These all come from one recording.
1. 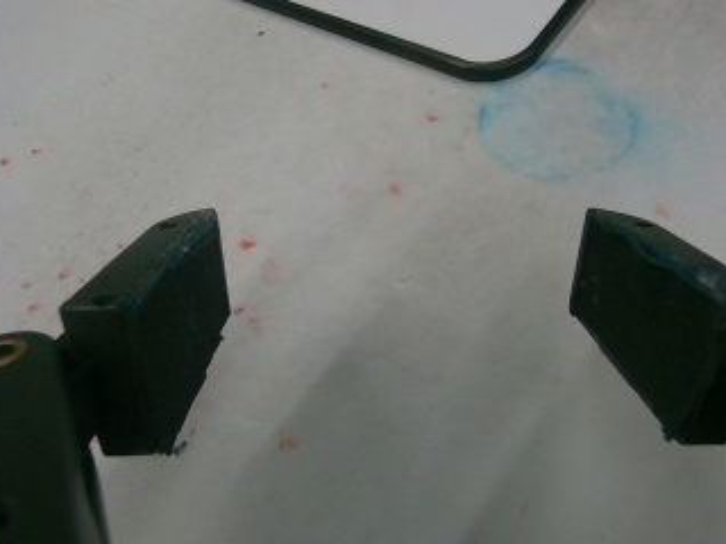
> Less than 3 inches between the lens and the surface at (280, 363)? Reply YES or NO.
NO
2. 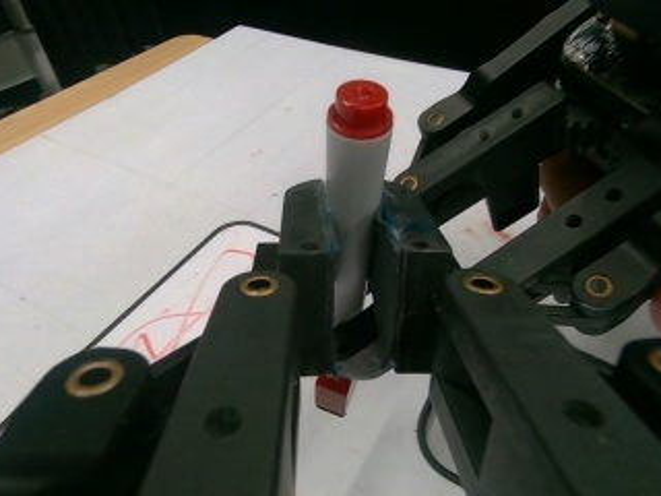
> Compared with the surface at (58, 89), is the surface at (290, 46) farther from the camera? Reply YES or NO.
NO
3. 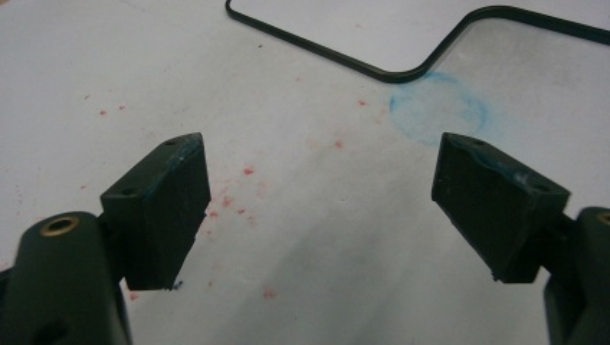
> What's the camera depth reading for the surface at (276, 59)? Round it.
8 inches
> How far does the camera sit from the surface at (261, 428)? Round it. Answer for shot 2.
2 inches
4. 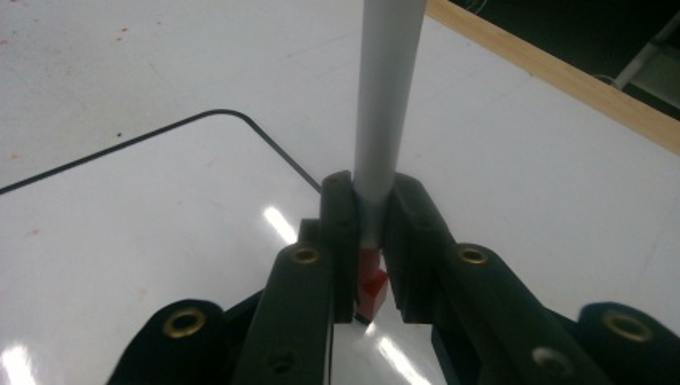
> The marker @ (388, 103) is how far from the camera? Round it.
3 inches
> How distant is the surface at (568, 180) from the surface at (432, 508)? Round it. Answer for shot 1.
4 inches
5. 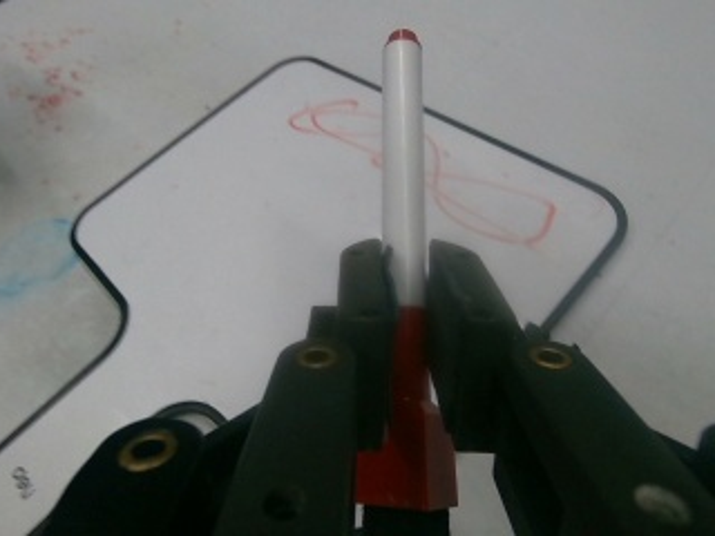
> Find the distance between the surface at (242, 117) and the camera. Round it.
10 inches
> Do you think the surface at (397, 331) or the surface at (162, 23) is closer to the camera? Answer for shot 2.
The surface at (397, 331)
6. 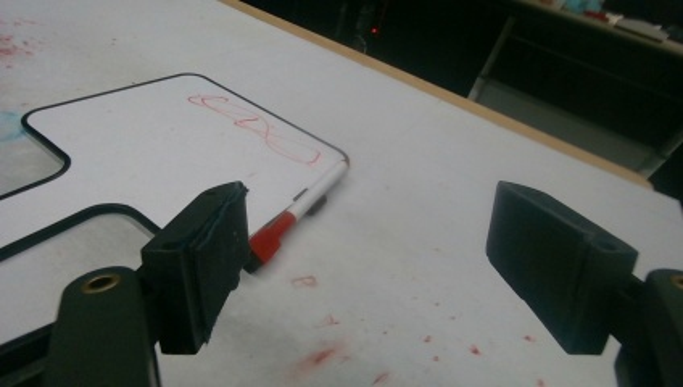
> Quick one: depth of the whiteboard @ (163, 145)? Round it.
10 inches
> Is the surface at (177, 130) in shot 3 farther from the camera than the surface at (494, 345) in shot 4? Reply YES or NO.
YES
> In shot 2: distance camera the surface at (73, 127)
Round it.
15 inches
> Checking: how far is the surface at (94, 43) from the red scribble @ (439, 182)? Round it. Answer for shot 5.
11 inches
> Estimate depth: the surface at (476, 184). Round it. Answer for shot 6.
13 inches
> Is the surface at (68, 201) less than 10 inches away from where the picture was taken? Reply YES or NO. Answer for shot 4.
YES
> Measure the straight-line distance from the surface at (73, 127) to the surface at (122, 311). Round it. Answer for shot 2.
9 inches
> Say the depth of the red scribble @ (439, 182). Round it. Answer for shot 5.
8 inches
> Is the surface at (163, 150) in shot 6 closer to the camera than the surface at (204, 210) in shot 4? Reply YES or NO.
NO
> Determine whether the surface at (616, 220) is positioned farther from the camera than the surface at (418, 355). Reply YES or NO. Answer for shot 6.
YES
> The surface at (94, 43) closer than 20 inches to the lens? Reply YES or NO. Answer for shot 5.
YES
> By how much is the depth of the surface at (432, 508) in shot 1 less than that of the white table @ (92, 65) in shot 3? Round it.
5 inches
